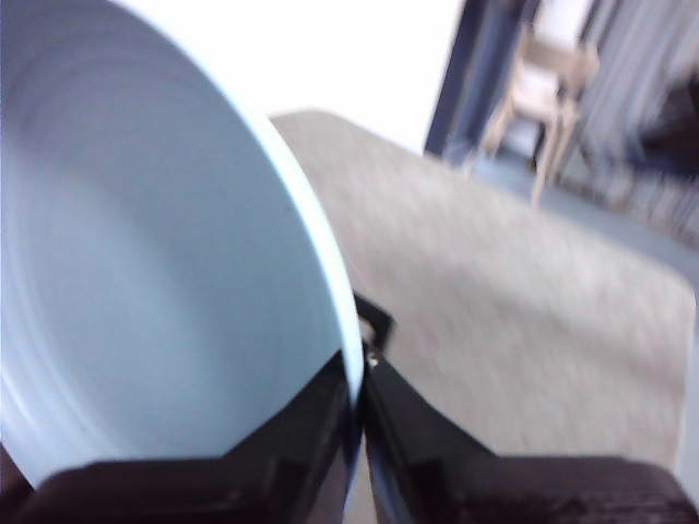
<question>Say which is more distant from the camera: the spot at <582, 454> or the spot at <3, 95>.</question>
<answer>spot at <582, 454></answer>
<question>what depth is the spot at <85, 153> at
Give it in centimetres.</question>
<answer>15.6</answer>
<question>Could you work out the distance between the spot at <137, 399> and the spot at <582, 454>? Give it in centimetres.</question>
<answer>42.7</answer>
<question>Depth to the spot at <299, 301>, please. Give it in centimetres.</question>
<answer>13.6</answer>
